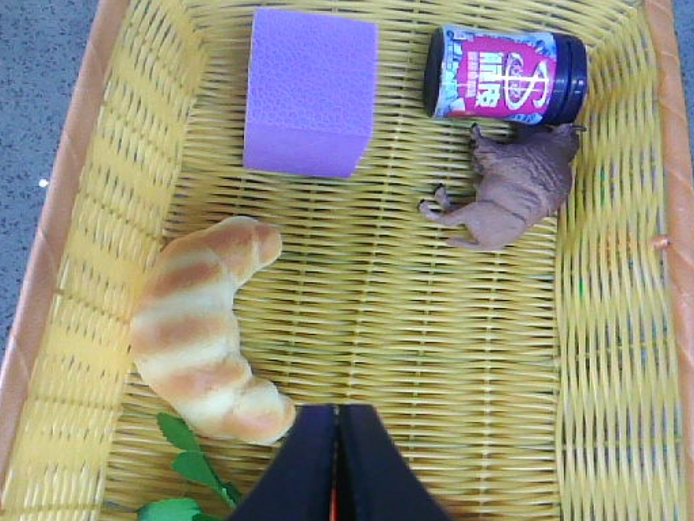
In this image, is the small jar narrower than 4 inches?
yes
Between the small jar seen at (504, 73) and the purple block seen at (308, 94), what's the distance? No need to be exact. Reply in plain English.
The Euclidean distance from the small jar to the purple block measures 4 inches.
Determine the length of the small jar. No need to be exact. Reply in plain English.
At full length, the small jar measures close to 3 inches.
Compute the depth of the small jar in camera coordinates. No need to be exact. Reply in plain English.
Looking through the camera, the small jar is about 14 inches away.
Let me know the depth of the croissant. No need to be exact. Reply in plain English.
The range from the camera to the croissant is 12 inches.
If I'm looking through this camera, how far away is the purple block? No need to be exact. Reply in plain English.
The purple block is at a depth of 12 inches.
